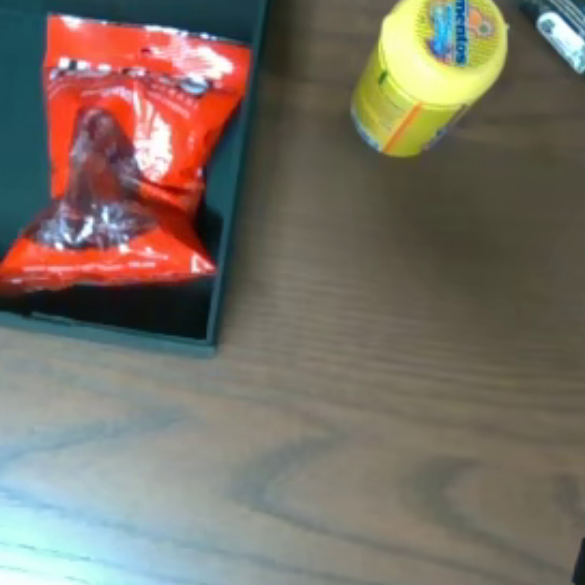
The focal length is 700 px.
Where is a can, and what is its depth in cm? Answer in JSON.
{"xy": [435, 67], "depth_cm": 30.7}
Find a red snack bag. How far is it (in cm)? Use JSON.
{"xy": [143, 80], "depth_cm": 35.0}
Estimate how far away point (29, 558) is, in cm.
35.8
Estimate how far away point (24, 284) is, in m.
0.330
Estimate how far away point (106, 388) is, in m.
0.371
